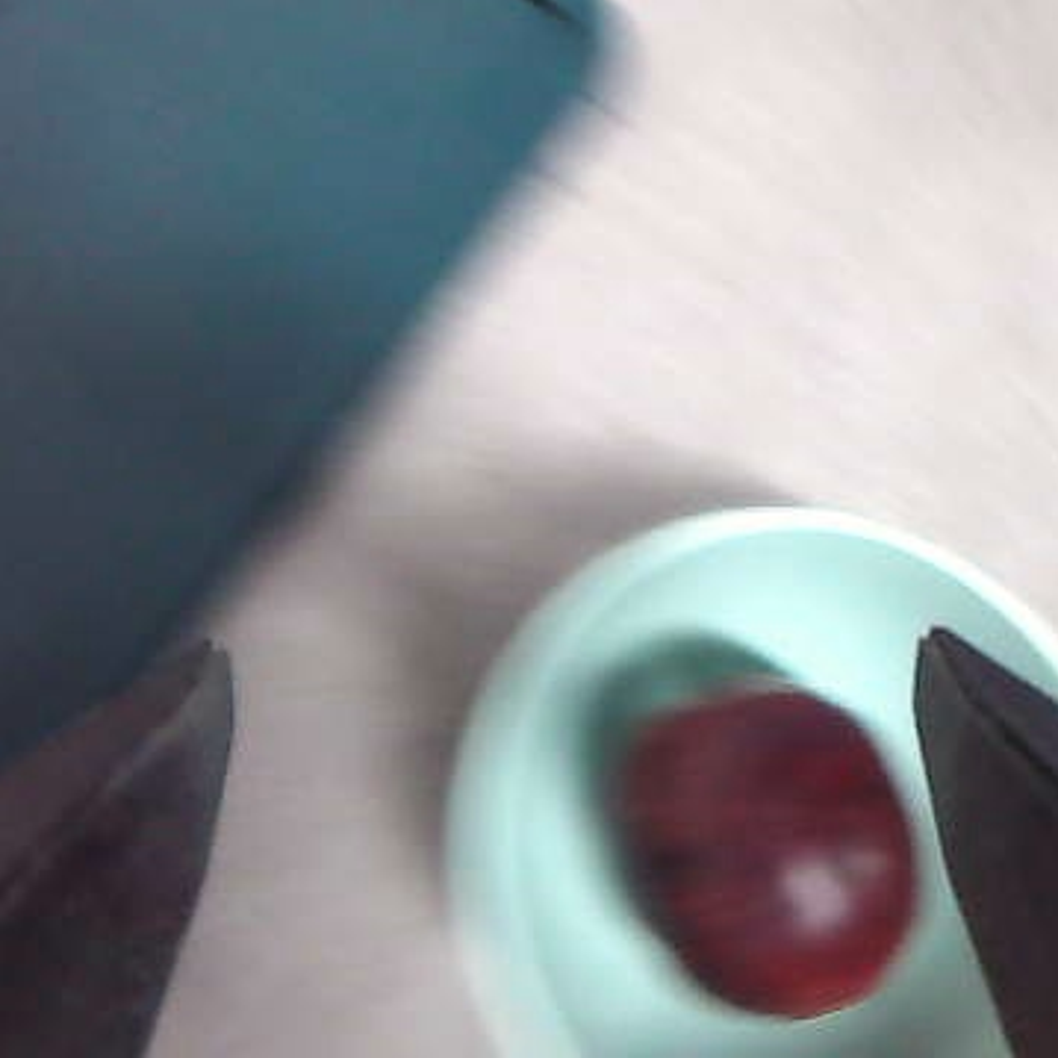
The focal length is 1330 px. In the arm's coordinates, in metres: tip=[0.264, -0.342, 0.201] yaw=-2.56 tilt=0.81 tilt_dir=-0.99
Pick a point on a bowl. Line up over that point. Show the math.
Bowl: at (531, 823)
Spot straight below the gripper: (588, 858)
Offset right in the picture ~ -0.011 m
Offset up in the picture ~ 0.006 m
Picture right, in the arm's axes = (cos(yaw), sin(yaw)) = (cos(-2.56), sin(-2.56)) = (-0.836, -0.549)
Picture up, in the arm's axes = (-sin(yaw), cos(yaw)) = (0.549, -0.836)
Move = offset right * picture right + offset up * picture up = -0.011 * (-0.836, -0.549) + 0.006 * (0.549, -0.836) = (0.012, 0.001) m
Goal = tip + move = (0.264, -0.342) + (0.012, 0.001) = (0.276, -0.341) m
Length of the move = sqrt(0.012**2 + 0.001**2) = 0.012 m
Already lined up (within 0.02 m)? 0.012 < 0.02, so yes
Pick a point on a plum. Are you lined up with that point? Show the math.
Plum: at (770, 847)
Spot straight below the gripper: (588, 858)
Offset right in the picture ~ 0.032 m
Offset up in the picture ~ -0.003 m
Picture right, in the arm's axes = (cos(yaw), sin(yaw)) = (cos(-2.56), sin(-2.56)) = (-0.836, -0.549)
Picture up, in the arm's axes = (-sin(yaw), cos(yaw)) = (0.549, -0.836)
Move = offset right * picture right + offset up * picture up = 0.032 * (-0.836, -0.549) + (-0.003) * (0.549, -0.836) = (-0.028, -0.015) m
Goal = tip + move = (0.264, -0.342) + (-0.028, -0.015) = (0.236, -0.357) m
Length of the move = sqrt((-0.028)**2 + (-0.015)**2) = 0.032 m
Lined up (within 0.02 m)? 0.032 >= 0.02, so no
